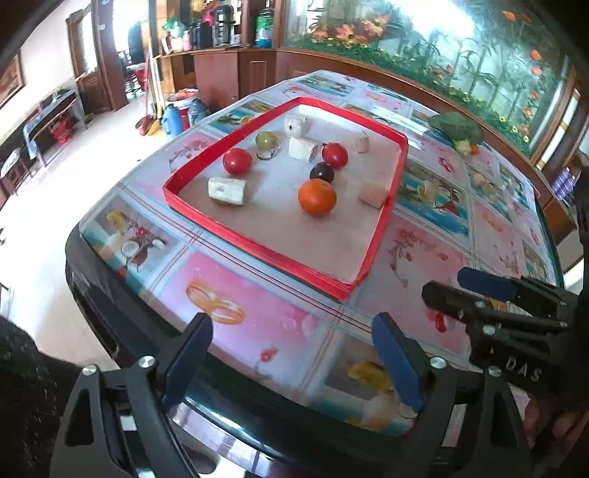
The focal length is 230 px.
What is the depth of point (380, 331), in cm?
9.9
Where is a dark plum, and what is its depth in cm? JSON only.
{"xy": [322, 171], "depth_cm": 22.3}
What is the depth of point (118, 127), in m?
1.728
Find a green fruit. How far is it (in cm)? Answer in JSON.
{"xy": [265, 140], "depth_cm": 25.1}
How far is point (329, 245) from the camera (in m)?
0.200
